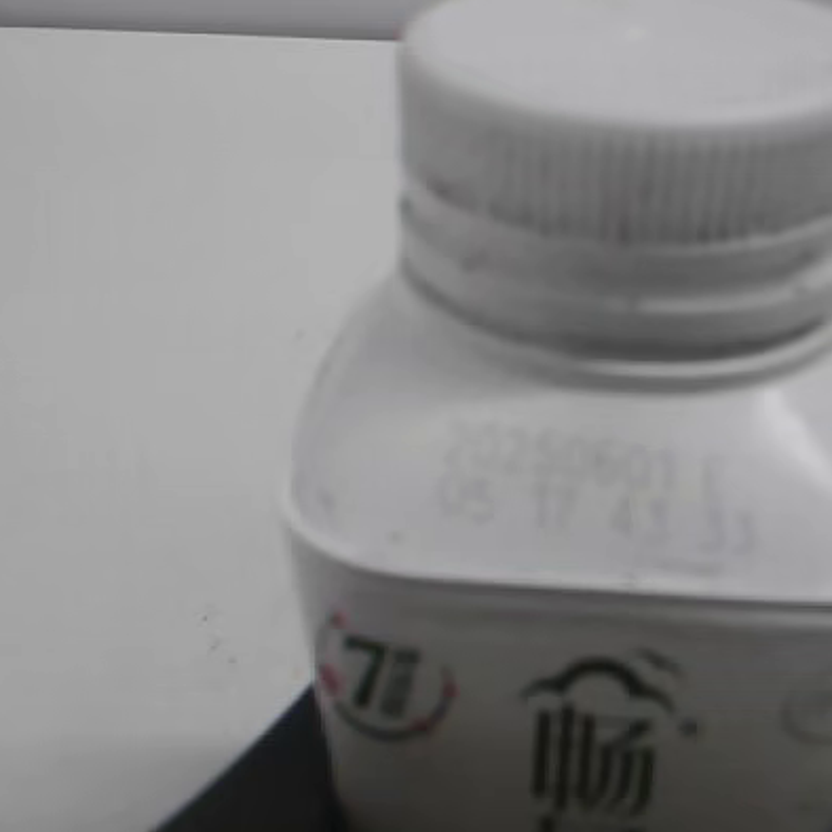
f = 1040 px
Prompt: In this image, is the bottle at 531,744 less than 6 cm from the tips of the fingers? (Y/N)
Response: Y

